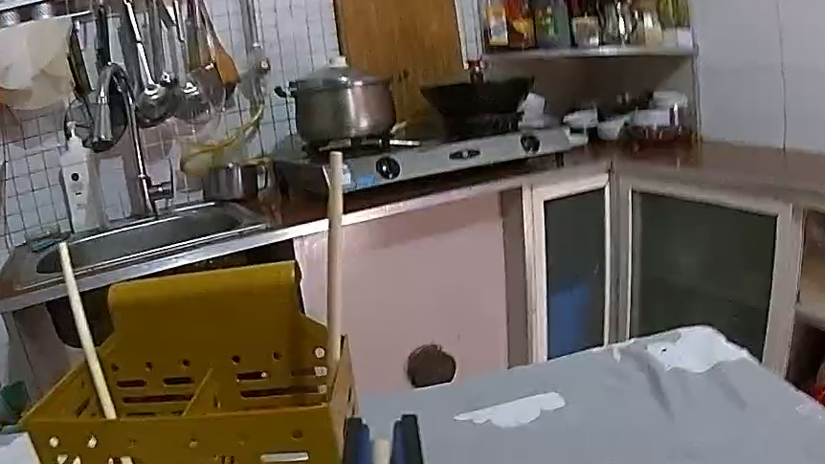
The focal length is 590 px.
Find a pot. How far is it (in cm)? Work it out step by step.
Pixel: (340, 106)
Edges: (296, 128), (389, 82)
Apparent size = √((389 − 296)² + (128 − 82)²) = 104 px
Real size ≈ 24.4 cm
Distance from the camera = focal length × real size ÷ apparent size = 590 × 24.4 ÷ 104 = 138.4 cm
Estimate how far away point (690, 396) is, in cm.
39.3
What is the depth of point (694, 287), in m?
1.365
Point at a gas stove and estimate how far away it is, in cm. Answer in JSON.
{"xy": [372, 166], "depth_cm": 124.9}
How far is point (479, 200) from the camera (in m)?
1.386
